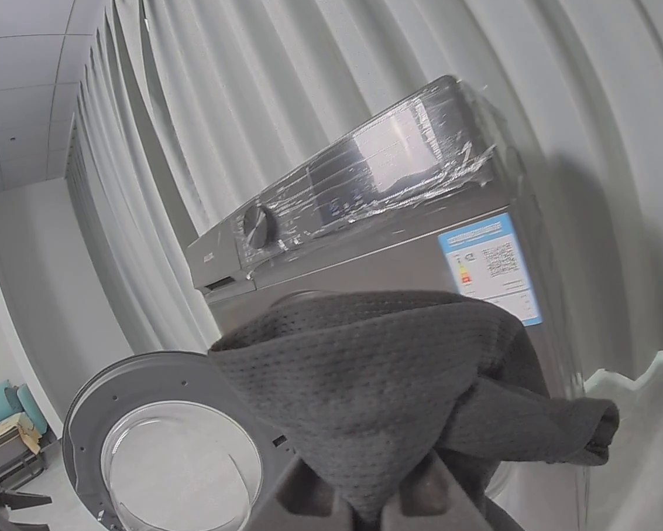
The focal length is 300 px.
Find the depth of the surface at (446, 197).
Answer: From where the picture was taken, the surface at (446, 197) is about 9.8 inches away.
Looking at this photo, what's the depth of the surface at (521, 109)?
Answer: The surface at (521, 109) lies at roughly 24.9 inches from the camera.
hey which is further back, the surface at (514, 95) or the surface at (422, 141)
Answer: Between the surface at (514, 95) and the surface at (422, 141), the more distant from the lens is the surface at (514, 95).
